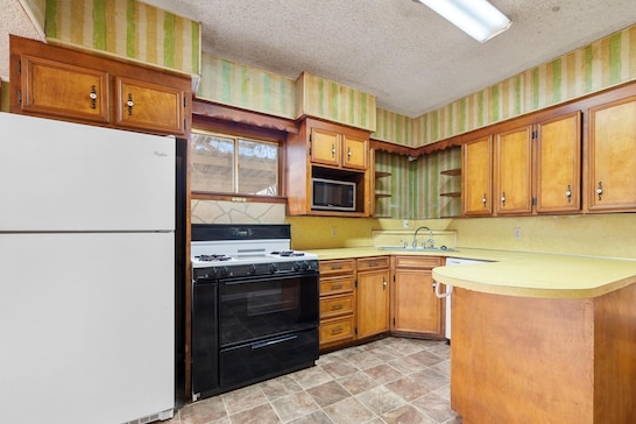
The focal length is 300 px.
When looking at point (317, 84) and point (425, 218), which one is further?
point (425, 218)

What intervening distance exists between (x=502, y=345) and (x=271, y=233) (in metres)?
2.06

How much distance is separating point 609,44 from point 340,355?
3.21 m

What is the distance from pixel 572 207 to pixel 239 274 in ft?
8.55

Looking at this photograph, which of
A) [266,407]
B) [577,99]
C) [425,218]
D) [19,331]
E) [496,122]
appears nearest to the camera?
[19,331]

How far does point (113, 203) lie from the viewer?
171 centimetres

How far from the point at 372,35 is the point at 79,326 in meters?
2.59

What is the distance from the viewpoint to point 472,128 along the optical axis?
310 centimetres

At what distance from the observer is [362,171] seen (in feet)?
10.6

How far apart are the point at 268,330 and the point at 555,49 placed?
123 inches

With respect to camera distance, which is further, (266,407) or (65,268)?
(266,407)

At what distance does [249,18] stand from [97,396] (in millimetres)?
2456

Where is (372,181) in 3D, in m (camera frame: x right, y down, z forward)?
(0.63, -0.34, 3.38)

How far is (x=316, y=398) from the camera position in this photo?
1.98 meters

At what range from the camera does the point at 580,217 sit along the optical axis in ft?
7.92

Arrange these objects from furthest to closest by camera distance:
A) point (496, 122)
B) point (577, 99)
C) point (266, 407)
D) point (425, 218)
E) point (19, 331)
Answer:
point (425, 218)
point (496, 122)
point (577, 99)
point (266, 407)
point (19, 331)

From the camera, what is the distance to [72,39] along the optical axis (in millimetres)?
1884

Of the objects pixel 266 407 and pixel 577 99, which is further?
pixel 577 99

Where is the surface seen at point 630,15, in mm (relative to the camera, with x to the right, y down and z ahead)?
(2072, -1296, 1894)

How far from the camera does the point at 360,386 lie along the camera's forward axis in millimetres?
2125

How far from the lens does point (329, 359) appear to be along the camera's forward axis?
2.59 m

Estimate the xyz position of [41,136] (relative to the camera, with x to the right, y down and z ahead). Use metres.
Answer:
(-1.34, -0.36, 1.59)

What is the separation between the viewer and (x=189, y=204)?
2.14 metres
